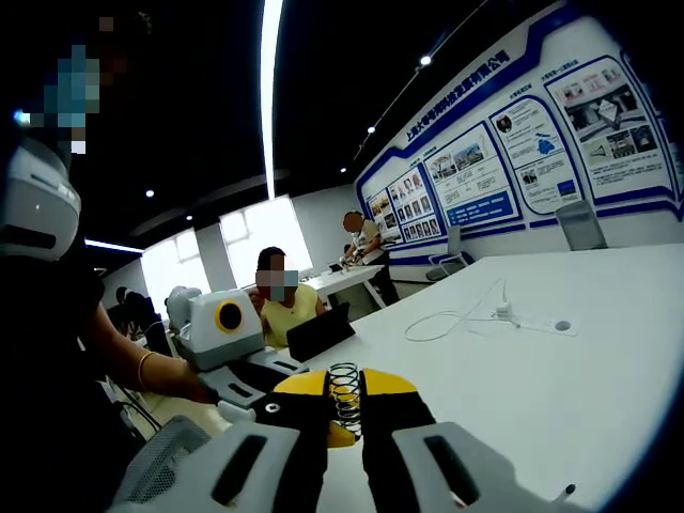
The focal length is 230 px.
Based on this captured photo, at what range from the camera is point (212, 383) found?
0.437 feet

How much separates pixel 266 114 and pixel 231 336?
2320 millimetres

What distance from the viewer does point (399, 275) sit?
182.46 inches

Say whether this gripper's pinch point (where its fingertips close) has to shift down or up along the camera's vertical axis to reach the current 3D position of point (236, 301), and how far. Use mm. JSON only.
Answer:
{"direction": "up", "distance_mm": 30}

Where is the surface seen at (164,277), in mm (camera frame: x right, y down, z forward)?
(-4184, 288, 3914)

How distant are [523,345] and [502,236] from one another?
2229 millimetres

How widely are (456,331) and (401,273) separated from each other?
4.099 meters

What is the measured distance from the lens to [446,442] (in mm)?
45

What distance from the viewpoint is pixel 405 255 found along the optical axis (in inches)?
162.47

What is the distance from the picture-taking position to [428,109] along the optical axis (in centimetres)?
223.9

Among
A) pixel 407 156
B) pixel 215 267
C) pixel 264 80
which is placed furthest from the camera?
pixel 215 267

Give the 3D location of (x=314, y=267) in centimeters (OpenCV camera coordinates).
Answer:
(-69.4, 6.4, 492.9)

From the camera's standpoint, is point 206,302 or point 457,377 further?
point 457,377

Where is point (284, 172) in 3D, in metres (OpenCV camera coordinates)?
(-1.192, -1.791, 3.996)

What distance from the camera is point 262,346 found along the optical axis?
19.7cm

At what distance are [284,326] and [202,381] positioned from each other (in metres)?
0.951

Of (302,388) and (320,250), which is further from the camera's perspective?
(320,250)

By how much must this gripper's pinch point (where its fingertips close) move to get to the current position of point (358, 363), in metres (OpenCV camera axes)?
(0.027, 0.191, 0.408)

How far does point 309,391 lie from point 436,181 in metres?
3.110

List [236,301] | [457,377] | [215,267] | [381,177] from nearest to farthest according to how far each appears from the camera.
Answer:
[236,301] < [457,377] < [381,177] < [215,267]

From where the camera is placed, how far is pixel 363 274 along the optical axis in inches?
92.83

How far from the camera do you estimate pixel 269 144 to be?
234.8 cm

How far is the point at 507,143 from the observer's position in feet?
4.955

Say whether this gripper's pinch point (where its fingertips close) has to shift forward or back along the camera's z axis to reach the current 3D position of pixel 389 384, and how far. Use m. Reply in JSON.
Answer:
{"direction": "back", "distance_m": 0.042}

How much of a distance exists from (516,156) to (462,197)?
952 millimetres

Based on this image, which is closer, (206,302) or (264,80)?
(206,302)

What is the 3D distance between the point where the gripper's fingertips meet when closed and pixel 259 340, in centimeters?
11.0
